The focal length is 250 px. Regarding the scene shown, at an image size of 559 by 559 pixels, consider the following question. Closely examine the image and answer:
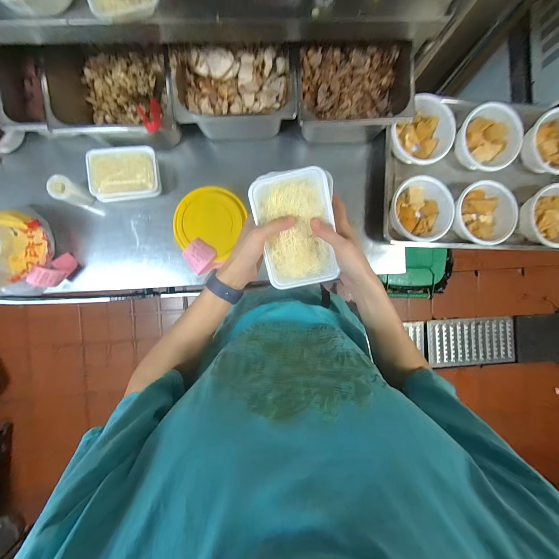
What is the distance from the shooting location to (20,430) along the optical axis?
1.503 metres

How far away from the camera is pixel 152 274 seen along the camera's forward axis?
697mm

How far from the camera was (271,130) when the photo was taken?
25.05 inches

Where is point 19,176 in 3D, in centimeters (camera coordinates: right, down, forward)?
(-71.5, -28.2, 68.9)

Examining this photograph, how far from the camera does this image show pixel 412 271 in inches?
42.05

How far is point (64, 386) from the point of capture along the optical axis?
1631 millimetres

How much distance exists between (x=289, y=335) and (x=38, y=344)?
1925mm

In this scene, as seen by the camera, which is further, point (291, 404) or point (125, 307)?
point (125, 307)

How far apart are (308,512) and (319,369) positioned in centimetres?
14.0

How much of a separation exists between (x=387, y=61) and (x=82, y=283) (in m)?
0.962

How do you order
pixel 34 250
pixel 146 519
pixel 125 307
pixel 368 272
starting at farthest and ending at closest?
pixel 125 307
pixel 34 250
pixel 368 272
pixel 146 519

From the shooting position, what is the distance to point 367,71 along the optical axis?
592 mm

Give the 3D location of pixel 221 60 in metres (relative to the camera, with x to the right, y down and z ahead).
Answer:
(-0.130, -0.494, 0.565)

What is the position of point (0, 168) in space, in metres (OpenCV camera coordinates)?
(-0.757, -0.301, 0.680)

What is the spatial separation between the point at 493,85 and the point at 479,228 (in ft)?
1.815

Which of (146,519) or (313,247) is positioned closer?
(146,519)

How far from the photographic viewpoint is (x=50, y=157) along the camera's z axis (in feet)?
2.271

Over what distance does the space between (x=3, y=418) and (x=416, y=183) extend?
7.815 ft

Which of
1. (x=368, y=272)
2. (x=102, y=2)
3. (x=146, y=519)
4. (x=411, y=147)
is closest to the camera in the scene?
(x=146, y=519)

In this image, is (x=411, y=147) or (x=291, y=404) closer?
(x=291, y=404)

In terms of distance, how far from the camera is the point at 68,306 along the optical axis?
146.8 centimetres

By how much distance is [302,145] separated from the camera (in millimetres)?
754

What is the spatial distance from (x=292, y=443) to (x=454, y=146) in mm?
850
